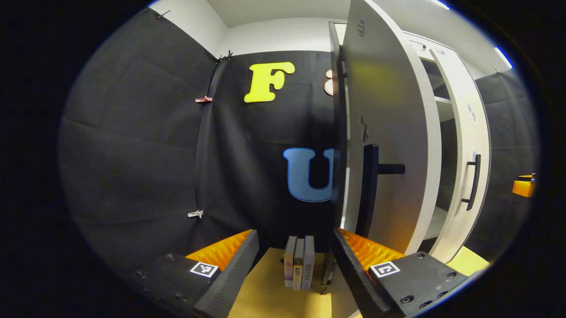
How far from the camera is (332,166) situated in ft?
2.737

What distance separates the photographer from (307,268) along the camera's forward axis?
1.499 ft

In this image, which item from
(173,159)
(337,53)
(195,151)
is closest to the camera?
(337,53)

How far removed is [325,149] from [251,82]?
0.660 m

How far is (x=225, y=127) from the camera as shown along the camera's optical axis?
2.899 ft

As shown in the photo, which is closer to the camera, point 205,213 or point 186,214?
point 186,214

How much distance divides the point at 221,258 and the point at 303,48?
1.232 meters

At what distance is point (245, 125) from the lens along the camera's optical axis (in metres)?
0.896

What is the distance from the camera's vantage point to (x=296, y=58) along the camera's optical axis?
0.869 metres

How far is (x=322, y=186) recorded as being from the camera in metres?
0.845

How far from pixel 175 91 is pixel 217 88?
341 mm

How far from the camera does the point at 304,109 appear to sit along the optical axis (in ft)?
2.824

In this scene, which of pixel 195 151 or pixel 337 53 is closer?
pixel 337 53

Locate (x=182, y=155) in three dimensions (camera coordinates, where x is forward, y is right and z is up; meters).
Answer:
(0.712, -0.517, 0.016)

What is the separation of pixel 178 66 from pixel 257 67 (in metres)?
0.522

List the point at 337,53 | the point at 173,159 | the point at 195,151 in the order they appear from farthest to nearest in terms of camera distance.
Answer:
the point at 195,151, the point at 173,159, the point at 337,53

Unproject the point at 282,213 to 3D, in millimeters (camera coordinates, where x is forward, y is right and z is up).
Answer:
(881, -6, -360)

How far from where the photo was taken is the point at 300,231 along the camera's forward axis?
2.845ft

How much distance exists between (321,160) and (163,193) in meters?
0.824

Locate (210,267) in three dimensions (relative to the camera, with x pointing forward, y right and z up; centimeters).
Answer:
(6.7, -4.5, -7.2)

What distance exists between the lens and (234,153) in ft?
2.918

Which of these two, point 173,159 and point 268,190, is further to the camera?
point 268,190

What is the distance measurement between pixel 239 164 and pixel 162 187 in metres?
0.455
